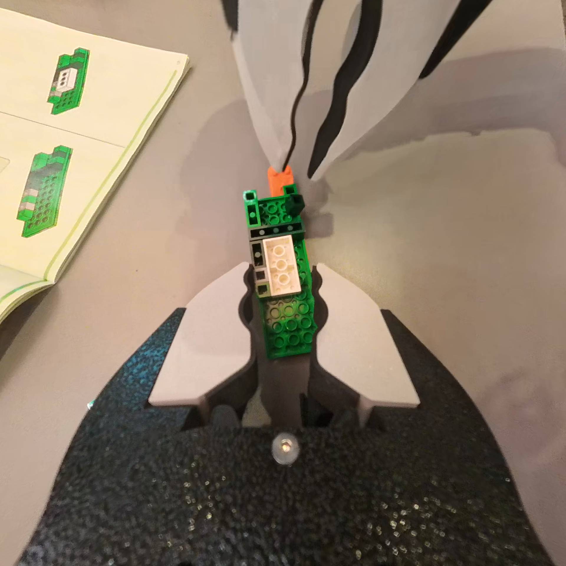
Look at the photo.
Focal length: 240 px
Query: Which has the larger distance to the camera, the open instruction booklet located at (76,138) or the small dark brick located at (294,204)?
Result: the open instruction booklet
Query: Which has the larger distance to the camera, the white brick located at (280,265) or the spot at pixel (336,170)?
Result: the spot at pixel (336,170)
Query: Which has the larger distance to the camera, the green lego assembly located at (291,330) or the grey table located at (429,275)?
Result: the grey table
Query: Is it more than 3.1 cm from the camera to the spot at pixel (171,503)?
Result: yep
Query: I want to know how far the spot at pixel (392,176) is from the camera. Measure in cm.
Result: 17.4 cm or so.
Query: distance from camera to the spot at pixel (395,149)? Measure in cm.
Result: 18.2 cm from the camera.
